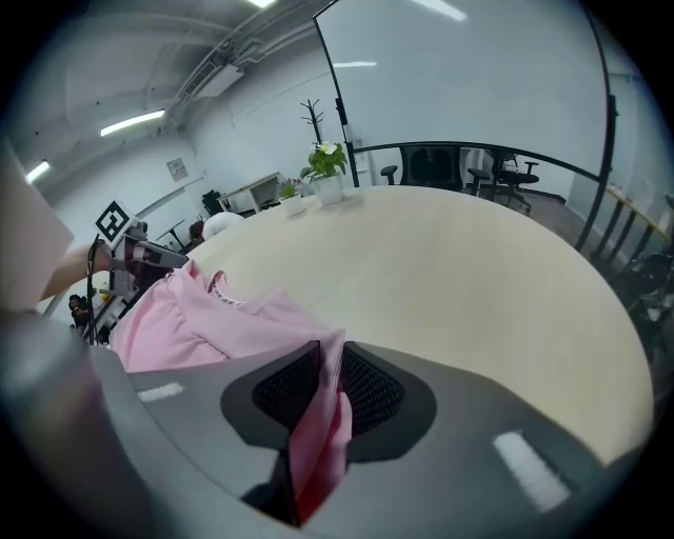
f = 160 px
(1) please estimate depth for point x=250, y=348
A: 16 mm
B: 125 mm
C: 32 mm
D: 63 mm
Solution: B
(2) Depth order question: does point x=434, y=156 come after point x=301, y=276 going away from the camera?
A: Yes
B: No
Solution: A
(3) How much further from the camera does point x=211, y=184 appear to be than the shoulder near x=199, y=317?
A: 903 mm
B: 1751 mm
C: 6574 mm
D: 3392 mm
Solution: D
(4) For this photo, is point x=304, y=231 or point x=333, y=198 closer to the camera?
A: point x=333, y=198
B: point x=304, y=231
Solution: B
